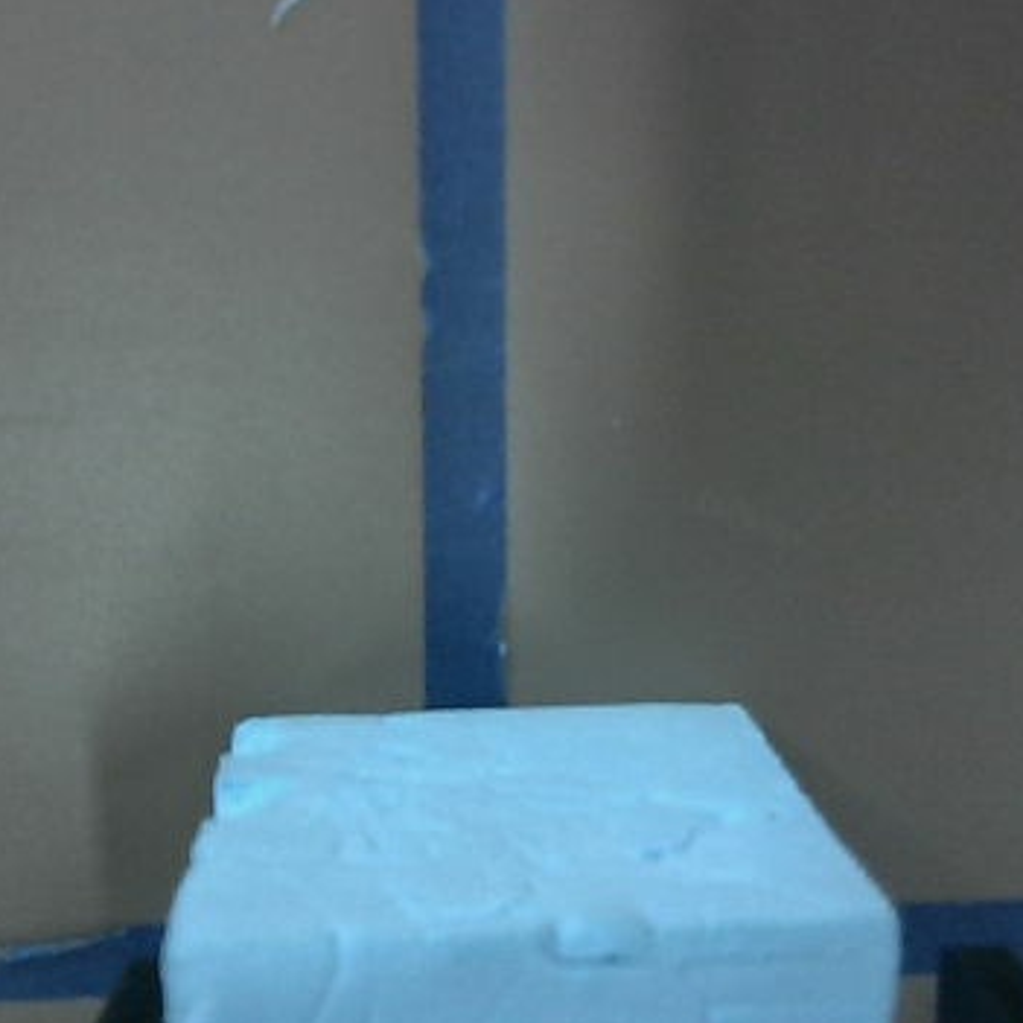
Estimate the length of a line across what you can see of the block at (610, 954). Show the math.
Actual size ~ 5.9 cm
Opposite edges: (161, 954), (899, 954)
Apparent size = 899 - 161 = 738 px
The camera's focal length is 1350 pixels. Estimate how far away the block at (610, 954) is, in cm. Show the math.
Distance = focal length * actual size / apparent size = 1350 * 5.9 / 738 = 10.8 cm
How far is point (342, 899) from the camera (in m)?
0.11
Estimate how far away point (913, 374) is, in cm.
16.1
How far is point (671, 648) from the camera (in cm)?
16.6
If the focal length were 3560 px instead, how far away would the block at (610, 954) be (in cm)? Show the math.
Distance = focal length * actual size / apparent size = 3560 * 5.9 / 738 = 28.5 cm
